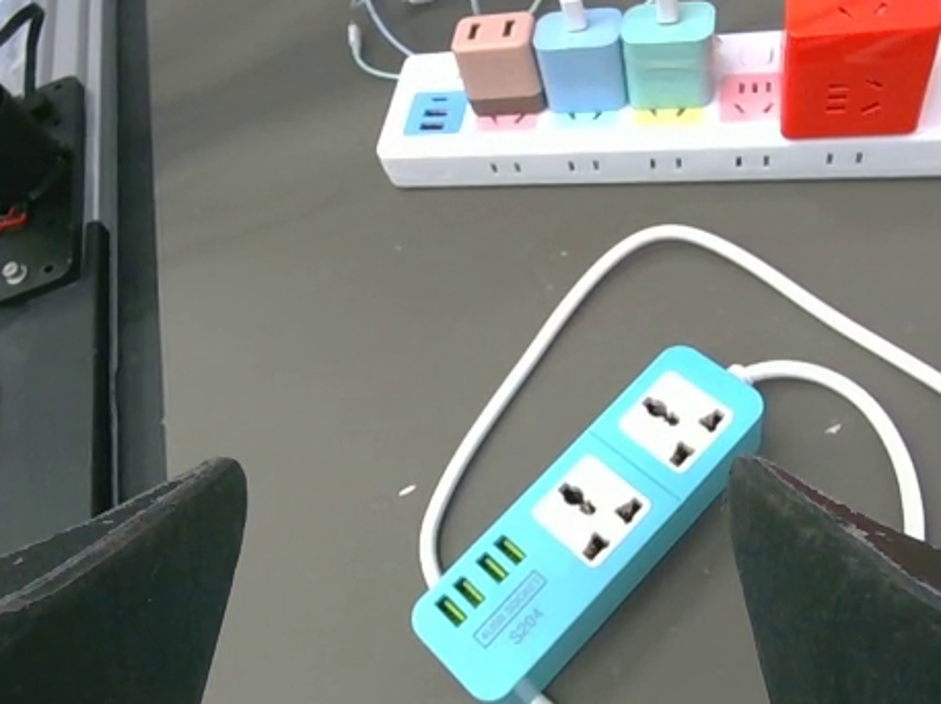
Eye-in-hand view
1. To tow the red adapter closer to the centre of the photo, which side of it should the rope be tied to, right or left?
left
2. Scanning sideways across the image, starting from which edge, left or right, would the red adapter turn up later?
left
